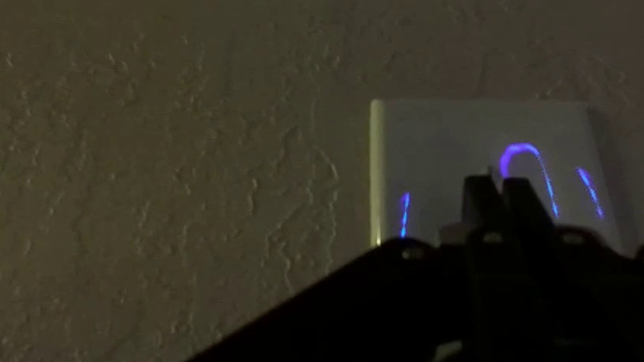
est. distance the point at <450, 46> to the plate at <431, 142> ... 1.9 in
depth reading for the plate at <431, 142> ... 8.0 in
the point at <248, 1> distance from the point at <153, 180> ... 3.4 in
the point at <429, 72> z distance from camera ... 8.7 in
